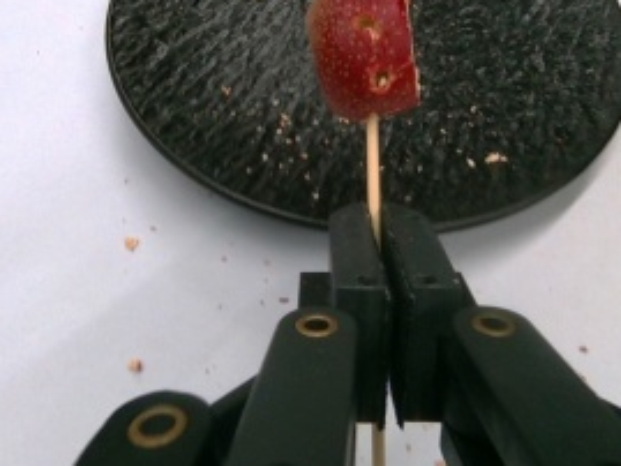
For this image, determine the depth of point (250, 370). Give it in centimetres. Estimated at 15.7 centimetres.
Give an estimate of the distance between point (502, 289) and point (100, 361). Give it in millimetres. It comes to 133 millimetres.
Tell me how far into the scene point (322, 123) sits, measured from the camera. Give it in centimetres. I'd say 18.7 centimetres.
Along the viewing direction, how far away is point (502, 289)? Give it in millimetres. Approximately 170 millimetres.
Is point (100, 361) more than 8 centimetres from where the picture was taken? yep
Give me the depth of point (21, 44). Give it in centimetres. I'd estimate 21.7 centimetres.
